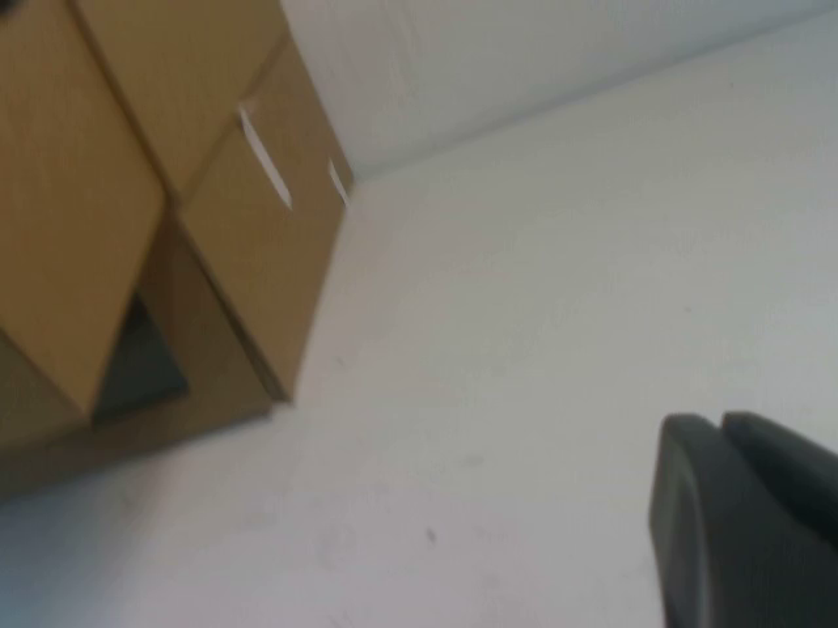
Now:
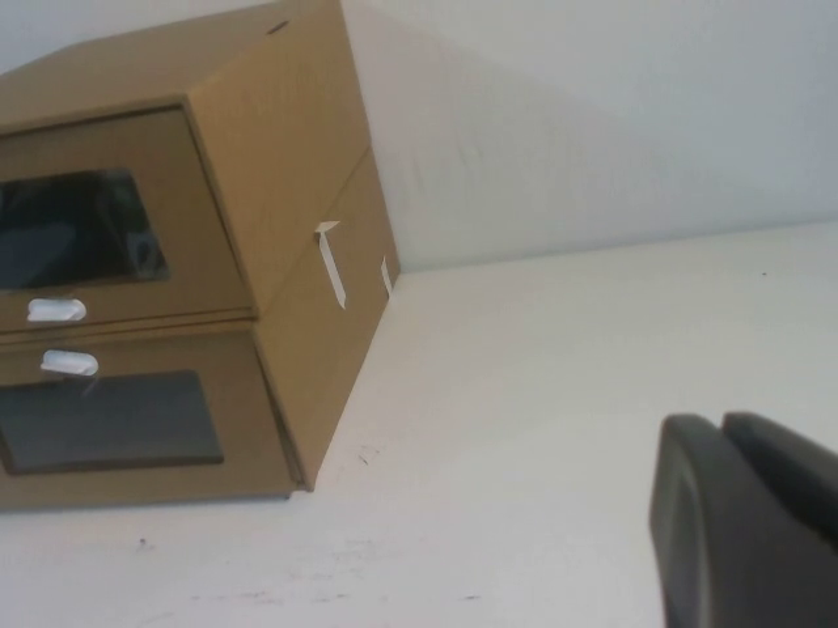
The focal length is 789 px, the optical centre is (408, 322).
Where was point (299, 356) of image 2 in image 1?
[242, 253]
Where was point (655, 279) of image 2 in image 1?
[618, 122]
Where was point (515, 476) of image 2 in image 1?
[498, 331]
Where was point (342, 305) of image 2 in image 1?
[288, 205]
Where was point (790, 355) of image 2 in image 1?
[771, 151]
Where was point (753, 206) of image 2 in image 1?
[707, 27]
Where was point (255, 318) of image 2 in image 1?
[176, 202]
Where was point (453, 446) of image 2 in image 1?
[430, 321]
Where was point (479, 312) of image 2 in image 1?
[441, 198]
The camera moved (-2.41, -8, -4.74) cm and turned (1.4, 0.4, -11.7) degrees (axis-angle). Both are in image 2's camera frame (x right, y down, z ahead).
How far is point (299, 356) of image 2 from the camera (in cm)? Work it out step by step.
Match in image 1: (242, 253)
Lens distortion: small
Without the rotation = (242, 253) rotated by (-1.4, -0.4, 11.7) degrees = (252, 239)
Shift in y = 239 − 356 = -117 px
Pixels from centre = 239 − 322 = -83 px
Depth = (focal length × move down − pixels from centre × move ahead) ÷ shift = (789 × (-8) − (-83) × (-4.74)) ÷ (-117) = (-6312 − 393.42) ÷ (-117) = -6705.42 ÷ (-117) = 57.3 cm
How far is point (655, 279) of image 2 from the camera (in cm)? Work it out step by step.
Match in image 1: (618, 122)
Lens distortion: small
Without the rotation = (618, 122) rotated by (-1.4, -0.4, 11.7) degrees = (645, 188)
Shift in y = 188 − 279 = -91 px
Pixels from centre = 188 − 322 = -134 px
Depth = (focal length × move down − pixels from centre × move ahead) ÷ shift = (789 × (-8) − (-134) × (-4.74)) ÷ (-91) = (-6312 − 635.16) ÷ (-91) = -6947.16 ÷ (-91) = 76.3 cm
